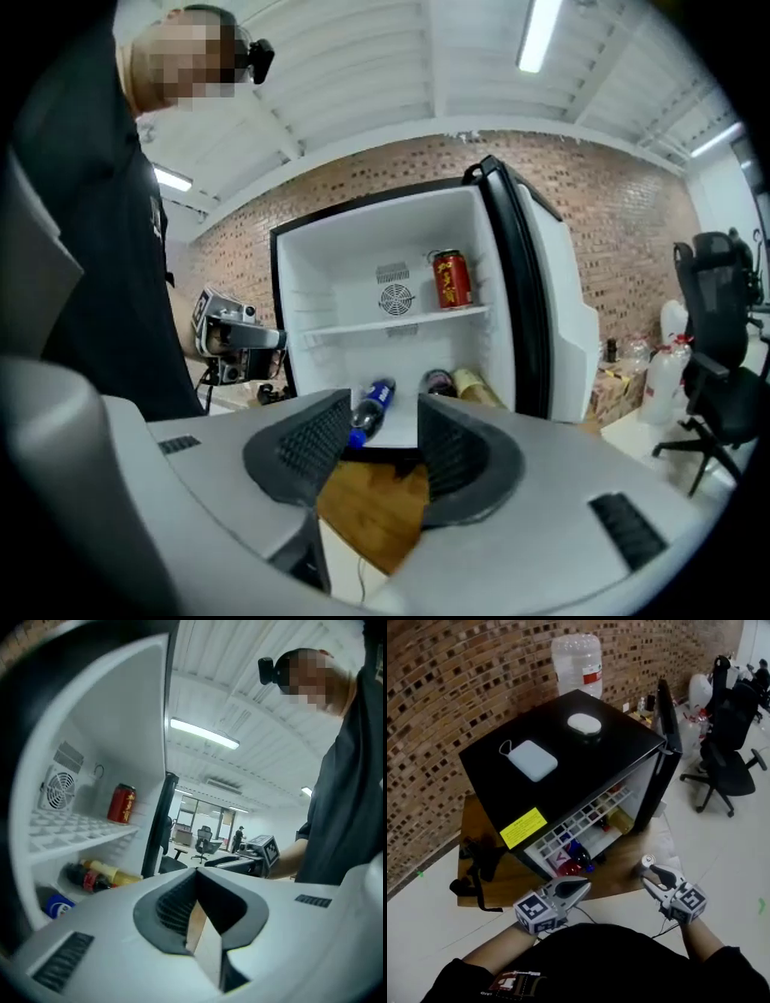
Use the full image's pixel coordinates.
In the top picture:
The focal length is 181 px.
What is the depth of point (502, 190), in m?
0.210
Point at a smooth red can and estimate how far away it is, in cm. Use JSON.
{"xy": [452, 280], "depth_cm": 33.5}
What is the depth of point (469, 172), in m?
0.250
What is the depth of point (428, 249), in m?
0.471
